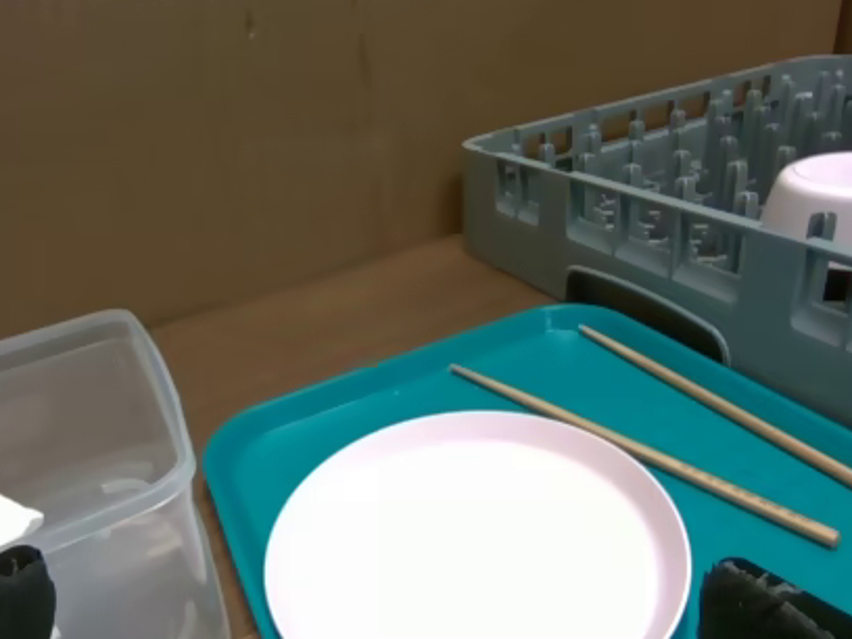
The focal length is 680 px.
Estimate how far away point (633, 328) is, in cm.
45.7
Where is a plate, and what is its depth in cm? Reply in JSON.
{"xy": [477, 564], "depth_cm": 31.3}
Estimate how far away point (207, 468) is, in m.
0.39
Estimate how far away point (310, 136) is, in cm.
60.0
